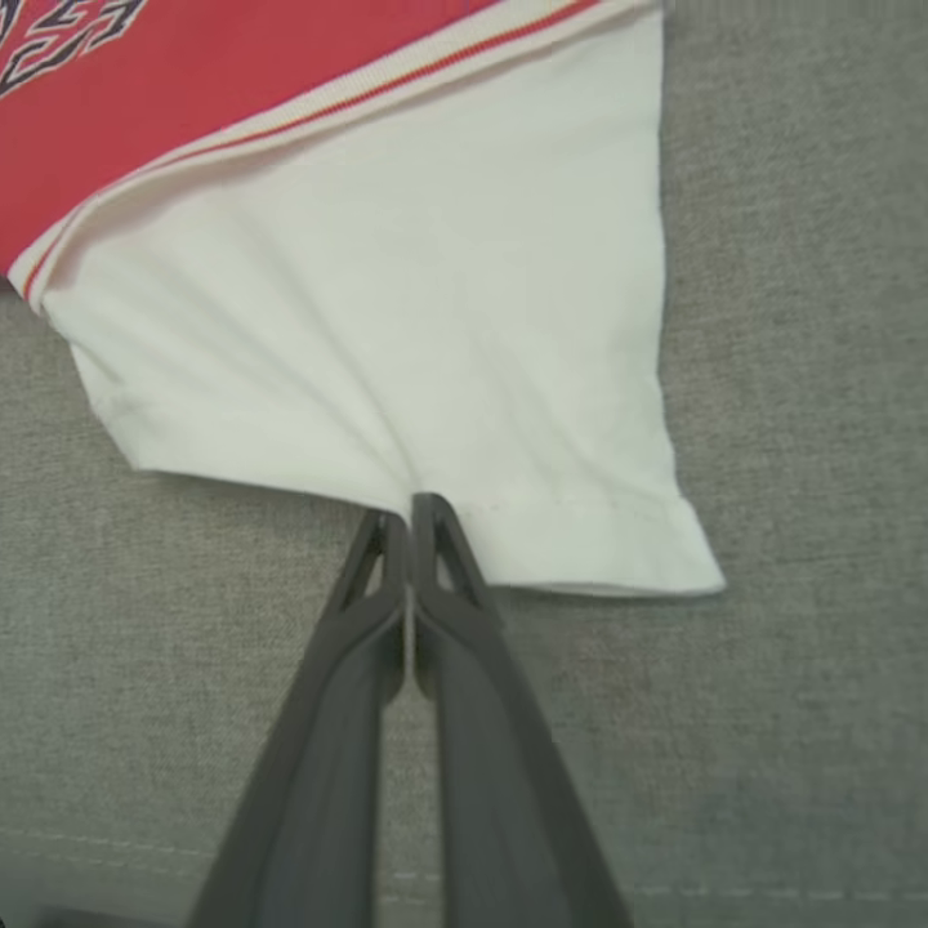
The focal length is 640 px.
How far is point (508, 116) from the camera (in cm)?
13.1
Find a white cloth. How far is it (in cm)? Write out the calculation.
Position in the image: (355, 313)
Edges: (79, 368), (661, 303)
Size in the image = √((661 − 79)² + (368 − 303)²) = 586 px
True size ≈ 12.3 cm
Distance = focal length × true size / size in the image = 640 × 12.3 / 586 = 13.4 cm
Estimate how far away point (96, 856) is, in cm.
13.3
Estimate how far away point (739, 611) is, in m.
0.10
